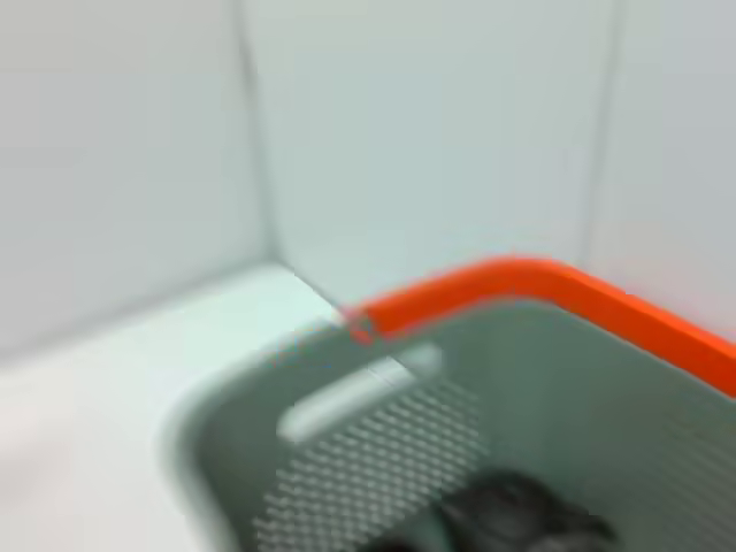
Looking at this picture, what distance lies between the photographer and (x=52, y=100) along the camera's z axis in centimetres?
56.2

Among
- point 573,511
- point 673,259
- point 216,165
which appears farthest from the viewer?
point 216,165

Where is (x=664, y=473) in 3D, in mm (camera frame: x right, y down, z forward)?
(166, 111, 404)

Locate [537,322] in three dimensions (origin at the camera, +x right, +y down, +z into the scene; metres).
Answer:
(0.100, 0.026, 0.429)

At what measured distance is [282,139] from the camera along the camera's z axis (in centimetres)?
66.9

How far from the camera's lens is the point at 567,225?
16.85 inches

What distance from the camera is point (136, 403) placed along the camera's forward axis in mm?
596

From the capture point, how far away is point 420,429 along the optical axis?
44.0 cm

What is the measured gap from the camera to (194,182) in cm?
67.3

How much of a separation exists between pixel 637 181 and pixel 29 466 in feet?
1.587

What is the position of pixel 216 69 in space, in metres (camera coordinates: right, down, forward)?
(-0.143, -0.190, 0.632)

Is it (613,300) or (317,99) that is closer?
(613,300)

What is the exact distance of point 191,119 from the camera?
0.641m

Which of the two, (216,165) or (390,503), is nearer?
(390,503)

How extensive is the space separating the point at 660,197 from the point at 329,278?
39.2 centimetres

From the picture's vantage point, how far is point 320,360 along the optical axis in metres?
0.359

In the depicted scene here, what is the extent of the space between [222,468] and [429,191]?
268 millimetres

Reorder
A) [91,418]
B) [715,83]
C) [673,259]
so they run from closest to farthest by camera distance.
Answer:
[715,83], [673,259], [91,418]

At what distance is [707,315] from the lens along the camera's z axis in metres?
0.373

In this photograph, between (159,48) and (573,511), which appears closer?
(573,511)

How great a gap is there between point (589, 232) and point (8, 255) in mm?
478

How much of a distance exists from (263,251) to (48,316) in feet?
0.730

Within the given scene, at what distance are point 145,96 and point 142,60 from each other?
0.031 meters
